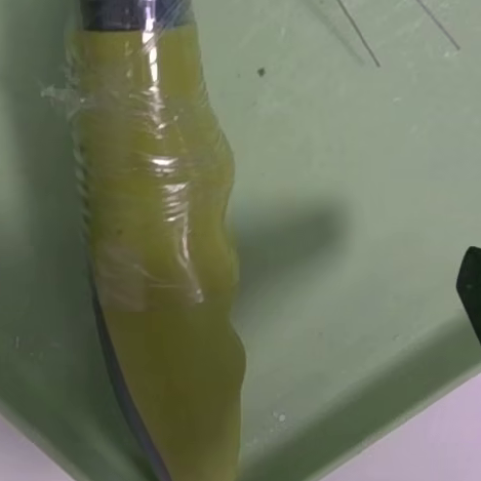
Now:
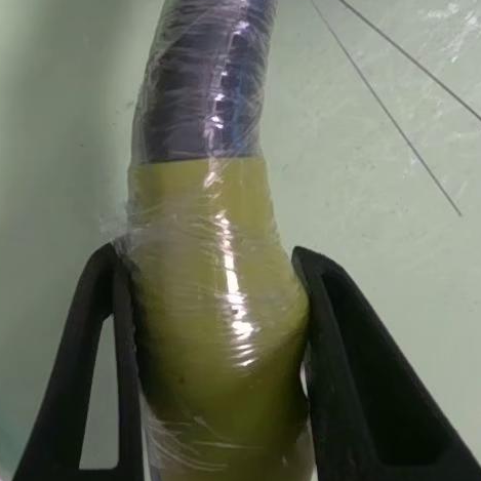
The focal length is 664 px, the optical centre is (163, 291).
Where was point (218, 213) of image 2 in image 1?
moved
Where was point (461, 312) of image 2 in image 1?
[428, 115]
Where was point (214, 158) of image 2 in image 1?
moved
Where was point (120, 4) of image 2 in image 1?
out of view
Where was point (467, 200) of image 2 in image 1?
out of view
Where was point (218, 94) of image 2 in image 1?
moved
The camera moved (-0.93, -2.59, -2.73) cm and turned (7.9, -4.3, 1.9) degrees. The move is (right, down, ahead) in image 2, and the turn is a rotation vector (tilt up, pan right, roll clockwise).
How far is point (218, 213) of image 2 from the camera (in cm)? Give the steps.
Same point in image 1: it moved, so can't triangulate
Depth: about 10.6 cm
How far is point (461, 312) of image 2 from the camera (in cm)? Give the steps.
Same point in image 1: (428, 115)
Lens distortion: small
With the camera's turn undone = (428, 115) rotated by (-7.9, 4.3, -1.9) degrees = (475, 197)
Parallax in y = 197 - 312 = -115 px
Pixels from centre = 197 - 291 = -94 px
Depth = (focal length * move down - pixels from centre * move ahead) / parallax = (664 * (-2.59) - (-94) * (-2.73)) / (-115) = (-1719.76 - 256.62) / (-115) = -1976.38 / (-115) = 17.2 cm
